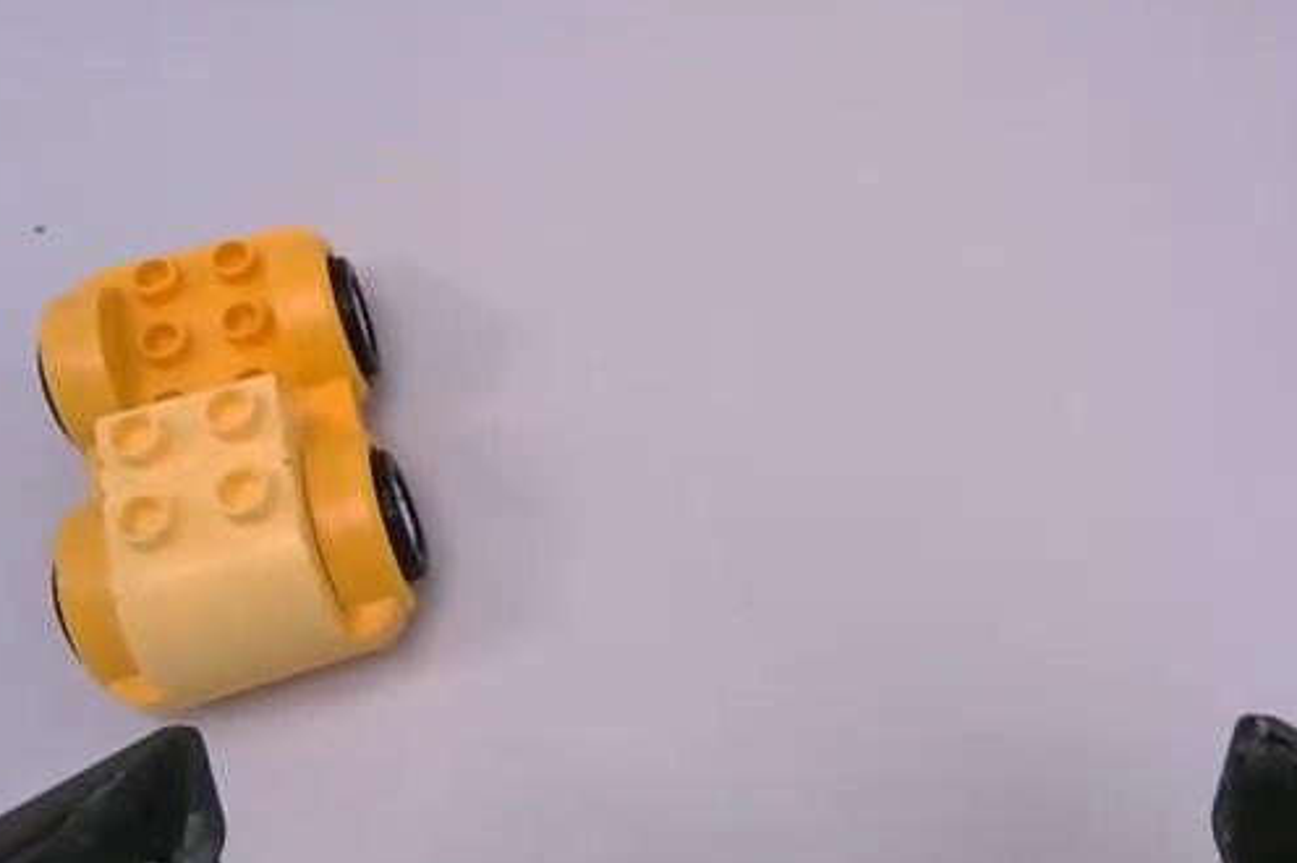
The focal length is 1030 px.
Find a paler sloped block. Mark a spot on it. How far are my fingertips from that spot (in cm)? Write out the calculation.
Where the fingertips would meet: pixel (722, 780), depth ≈ 9.5 cm
Paler sloped block: pixel (228, 579), depth ≈ 17.1 cm
Forward = object depth - fingertip depth = 17.1 - 9.5 = 7.6 cm
Right of the fingertips ≈ -8.2 cm
Down from the fingertips ≈ -0.6 cm
Straight-line distance = √(forward² + right² + down²) = √(7.6² + (-8.2)² + (-0.6)²) = 11.2 cm
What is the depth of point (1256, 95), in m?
0.28
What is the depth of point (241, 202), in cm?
25.0
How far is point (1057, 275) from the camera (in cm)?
25.1
